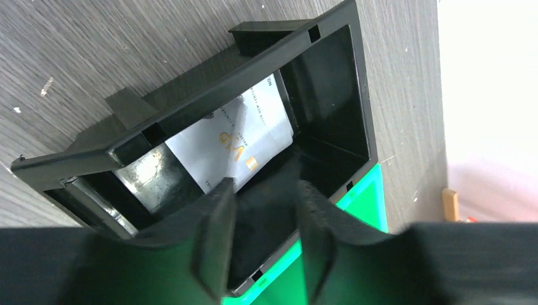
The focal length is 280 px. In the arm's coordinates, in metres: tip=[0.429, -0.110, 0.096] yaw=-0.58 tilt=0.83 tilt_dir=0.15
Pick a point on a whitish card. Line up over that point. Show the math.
Whitish card: at (231, 136)
Going straight down, the gripper lands at: (209, 155)
Gap right in the image ≈ 0.018 m
Gap up in the image ≈ 0.011 m
Image right, in the arm's axes = (cos(yaw), sin(yaw)) = (cos(-0.58), sin(-0.58)) = (0.836, -0.548)
Image up, in the arm's axes = (-sin(yaw), cos(yaw)) = (0.548, 0.836)
Move = gap right · image right + gap up · image up = 0.018 · (0.836, -0.548) + 0.011 · (0.548, 0.836) = (0.021, -0.001) m
New position = tip + move = (0.429, -0.110) + (0.021, -0.001) = (0.450, -0.111) m
Length of the move = √(0.021² + (-0.001)²) = 0.021 m
Lined up before moving (within 0.02 m)? 0.021 ≥ 0.02, so no
